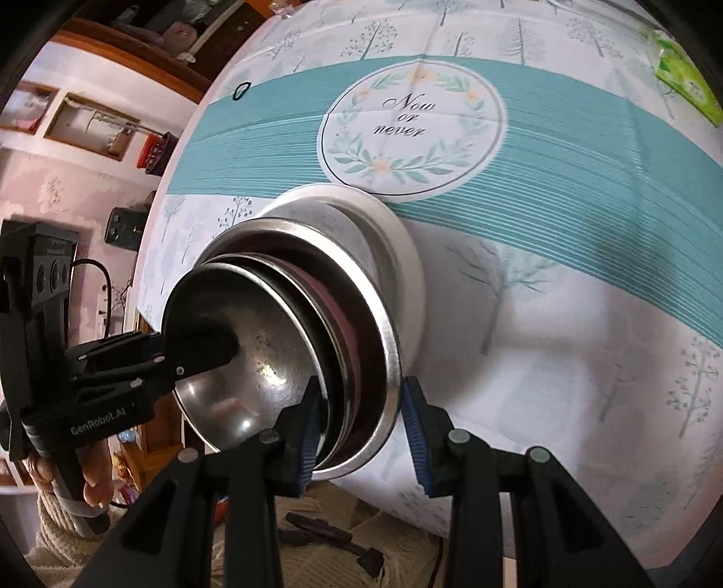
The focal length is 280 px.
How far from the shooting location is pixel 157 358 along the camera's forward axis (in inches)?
4.48

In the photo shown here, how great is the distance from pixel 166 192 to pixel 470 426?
65.0 cm

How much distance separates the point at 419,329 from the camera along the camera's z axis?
19.3 centimetres

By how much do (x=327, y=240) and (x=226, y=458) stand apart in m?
0.096

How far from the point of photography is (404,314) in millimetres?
197

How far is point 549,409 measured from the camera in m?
0.163

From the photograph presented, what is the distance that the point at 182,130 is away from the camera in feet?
3.811

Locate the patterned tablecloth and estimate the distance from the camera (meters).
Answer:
(564,180), 0.162 meters

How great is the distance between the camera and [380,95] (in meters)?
0.236

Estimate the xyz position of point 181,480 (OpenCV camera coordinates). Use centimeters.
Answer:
(-4.9, 4.6, 5.3)

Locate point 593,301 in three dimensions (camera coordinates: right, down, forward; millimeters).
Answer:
(173, -7, 152)

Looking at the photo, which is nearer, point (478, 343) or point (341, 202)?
point (478, 343)

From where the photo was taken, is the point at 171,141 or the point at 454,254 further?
the point at 171,141

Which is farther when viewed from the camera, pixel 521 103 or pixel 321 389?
pixel 521 103

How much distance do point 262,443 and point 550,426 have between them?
19.9cm

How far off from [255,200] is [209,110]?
1.228 feet

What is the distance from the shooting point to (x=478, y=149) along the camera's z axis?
19.4cm

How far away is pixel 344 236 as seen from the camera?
180 mm
